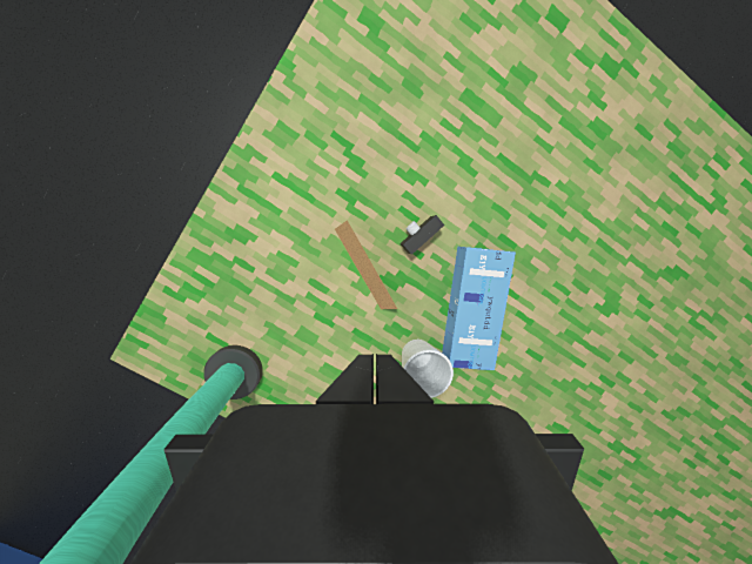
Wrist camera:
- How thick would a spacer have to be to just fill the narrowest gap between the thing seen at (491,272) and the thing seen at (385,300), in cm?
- 9.7 cm
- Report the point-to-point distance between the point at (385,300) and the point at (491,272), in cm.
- 17.3 cm
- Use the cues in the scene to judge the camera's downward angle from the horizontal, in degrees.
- 80°
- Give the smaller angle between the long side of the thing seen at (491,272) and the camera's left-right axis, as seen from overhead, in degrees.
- 84°
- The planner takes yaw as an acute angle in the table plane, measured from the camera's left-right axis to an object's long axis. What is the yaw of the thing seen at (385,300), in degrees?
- 61°
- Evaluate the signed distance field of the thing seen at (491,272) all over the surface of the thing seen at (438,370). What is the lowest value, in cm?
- 1.1 cm
